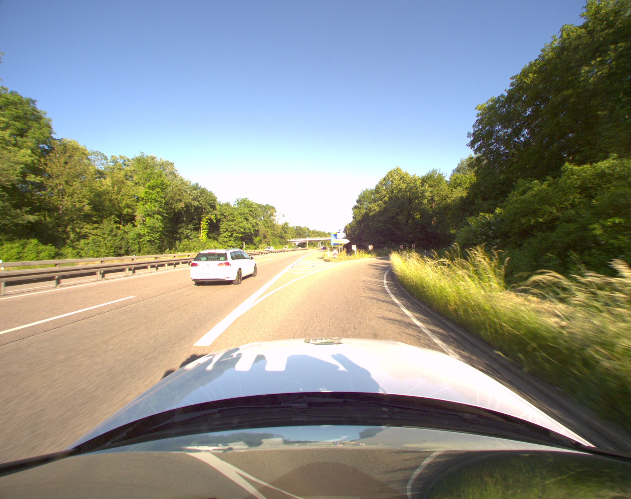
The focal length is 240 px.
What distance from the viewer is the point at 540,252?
8.93 meters

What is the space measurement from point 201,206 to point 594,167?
213ft

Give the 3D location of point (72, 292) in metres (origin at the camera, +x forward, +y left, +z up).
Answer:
(7.97, 8.36, -1.50)

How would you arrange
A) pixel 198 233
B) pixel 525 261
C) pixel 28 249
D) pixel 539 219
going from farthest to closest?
pixel 198 233, pixel 28 249, pixel 539 219, pixel 525 261

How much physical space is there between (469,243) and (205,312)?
48.4 feet

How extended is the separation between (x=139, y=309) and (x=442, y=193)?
5580cm

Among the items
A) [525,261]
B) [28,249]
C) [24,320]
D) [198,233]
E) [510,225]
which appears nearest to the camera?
[24,320]

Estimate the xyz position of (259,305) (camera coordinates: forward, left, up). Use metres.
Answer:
(6.30, 1.61, -1.51)

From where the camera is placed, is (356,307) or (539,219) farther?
(539,219)

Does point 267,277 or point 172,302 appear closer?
point 172,302

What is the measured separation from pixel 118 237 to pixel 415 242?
159 feet

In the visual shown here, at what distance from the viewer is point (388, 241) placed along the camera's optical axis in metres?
47.1

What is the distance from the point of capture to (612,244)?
6046mm

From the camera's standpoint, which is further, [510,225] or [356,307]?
[510,225]

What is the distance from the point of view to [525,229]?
37.2ft

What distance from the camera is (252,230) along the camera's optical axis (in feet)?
260

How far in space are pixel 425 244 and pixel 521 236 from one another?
118 ft

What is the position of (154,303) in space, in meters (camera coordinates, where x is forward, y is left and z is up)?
(6.55, 4.59, -1.52)

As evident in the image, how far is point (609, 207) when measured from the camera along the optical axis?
6.54 meters

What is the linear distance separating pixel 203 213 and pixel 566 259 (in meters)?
68.4

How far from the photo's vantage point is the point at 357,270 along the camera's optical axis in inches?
628

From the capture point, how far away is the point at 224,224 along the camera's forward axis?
73709mm

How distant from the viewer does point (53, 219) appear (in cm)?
2940
